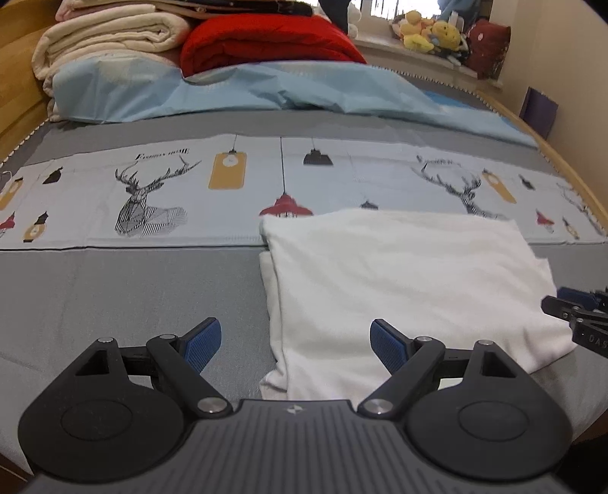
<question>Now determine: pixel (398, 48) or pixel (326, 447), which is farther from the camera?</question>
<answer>pixel (398, 48)</answer>
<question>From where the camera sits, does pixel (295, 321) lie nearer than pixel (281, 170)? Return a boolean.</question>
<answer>true</answer>
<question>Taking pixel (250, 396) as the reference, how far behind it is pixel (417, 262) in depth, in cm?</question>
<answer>11.2 centimetres</answer>
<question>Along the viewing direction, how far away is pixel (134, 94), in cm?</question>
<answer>61.0 centimetres</answer>
